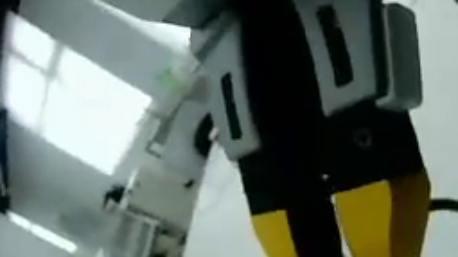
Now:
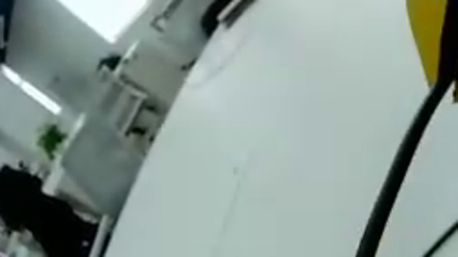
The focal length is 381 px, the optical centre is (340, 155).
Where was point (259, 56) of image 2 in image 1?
hidden
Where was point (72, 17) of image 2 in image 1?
[67, 155]
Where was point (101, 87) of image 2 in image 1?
[111, 220]
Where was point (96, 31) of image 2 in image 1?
[93, 166]
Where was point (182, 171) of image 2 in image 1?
out of view
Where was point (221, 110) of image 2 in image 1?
[238, 230]
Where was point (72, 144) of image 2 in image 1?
out of view
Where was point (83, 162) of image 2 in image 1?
out of view
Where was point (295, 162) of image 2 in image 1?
out of view
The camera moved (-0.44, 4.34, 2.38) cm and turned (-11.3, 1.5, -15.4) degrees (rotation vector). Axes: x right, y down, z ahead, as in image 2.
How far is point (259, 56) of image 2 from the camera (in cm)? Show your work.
Same point in image 1: hidden, so can't triangulate
Depth by eye ≈ 95.9 cm
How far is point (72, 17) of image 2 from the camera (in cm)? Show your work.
Same point in image 1: (67, 155)
Lens distortion: too large to triangulate
Depth by eye ≈ 316.5 cm
